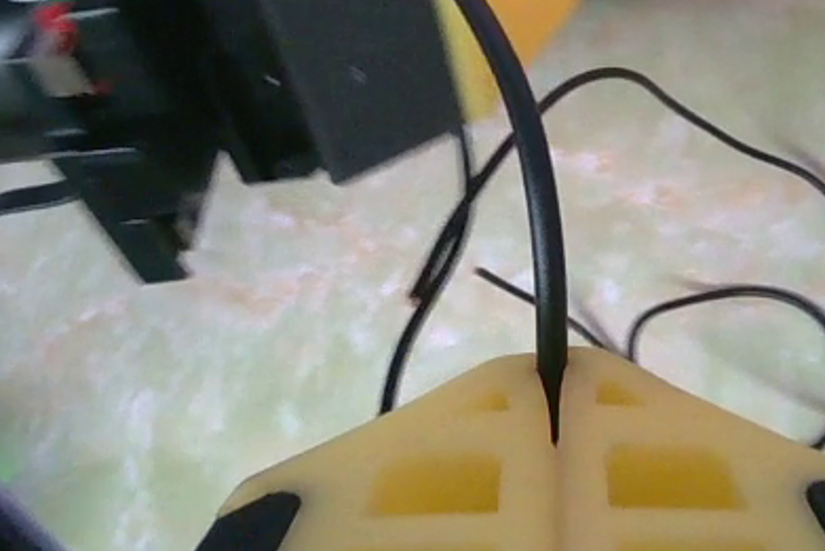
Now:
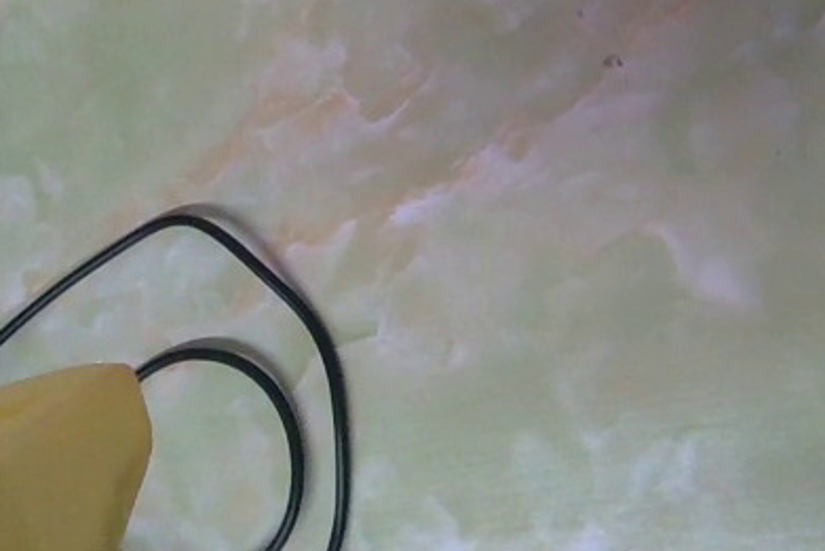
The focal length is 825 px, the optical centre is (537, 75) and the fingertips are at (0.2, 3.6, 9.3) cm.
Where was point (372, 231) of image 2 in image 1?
out of view
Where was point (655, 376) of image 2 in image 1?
out of view
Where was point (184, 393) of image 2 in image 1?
[747, 324]
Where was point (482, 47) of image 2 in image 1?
out of view
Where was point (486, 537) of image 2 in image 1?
out of view
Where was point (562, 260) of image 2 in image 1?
out of view
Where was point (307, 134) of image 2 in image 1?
out of view
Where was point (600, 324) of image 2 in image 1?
out of view
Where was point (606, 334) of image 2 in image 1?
out of view
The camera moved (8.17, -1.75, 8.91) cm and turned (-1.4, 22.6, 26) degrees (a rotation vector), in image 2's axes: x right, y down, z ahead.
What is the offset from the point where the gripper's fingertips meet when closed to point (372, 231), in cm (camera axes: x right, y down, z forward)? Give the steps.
Match in image 1: out of view, so can't triangulate
Estimated depth ≈ 20.8 cm
Right of the camera = (x − centre x) × depth / focal length = (372 − 537) × 20.8 / 825 = -4.2 cm
Down from the camera = (y − centre y) × depth / focal length = (231 − 75) × 20.8 / 825 = 3.9 cm
Offset = (right, down, depth) − fingertips = (-4.2, 3.9, 20.8) − (0.2, 3.6, 9.3) = (-4.4, 0.3, 11.5) cm
Is that point where the fingertips would close? no
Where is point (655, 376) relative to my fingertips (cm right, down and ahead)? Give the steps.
Match in image 1: out of view, so can't triangulate
Estimated depth ≈ 18.6 cm
Right of the camera = (x − centre x) × depth / focal length = (655 − 537) × 18.6 / 825 = 2.7 cm
Down from the camera = (y − centre y) × depth / focal length = (376 − 75) × 18.6 / 825 = 6.8 cm
Offset = (right, down, depth) − fingertips = (2.7, 6.8, 18.6) − (0.2, 3.6, 9.3) = (2.5, 3.2, 9.3) cm
Is that point where the fingertips would close? no
